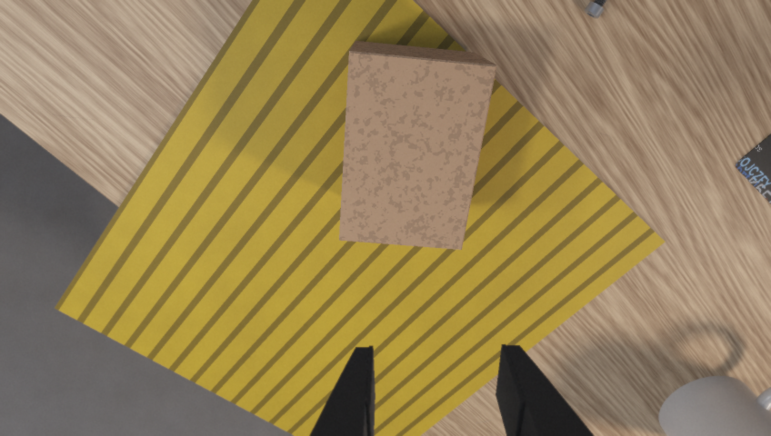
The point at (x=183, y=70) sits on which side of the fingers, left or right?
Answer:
Going by the photo, left.
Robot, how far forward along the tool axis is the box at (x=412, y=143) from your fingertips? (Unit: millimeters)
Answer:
About 143 millimeters along the axis.
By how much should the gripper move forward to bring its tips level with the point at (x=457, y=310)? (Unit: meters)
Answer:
Approximately 0.205 meters.
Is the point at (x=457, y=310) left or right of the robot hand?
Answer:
Right, I think.
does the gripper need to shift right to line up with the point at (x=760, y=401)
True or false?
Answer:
true
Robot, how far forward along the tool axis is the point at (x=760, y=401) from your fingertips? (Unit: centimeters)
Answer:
Roughly 18.4 centimeters ahead of the tips.
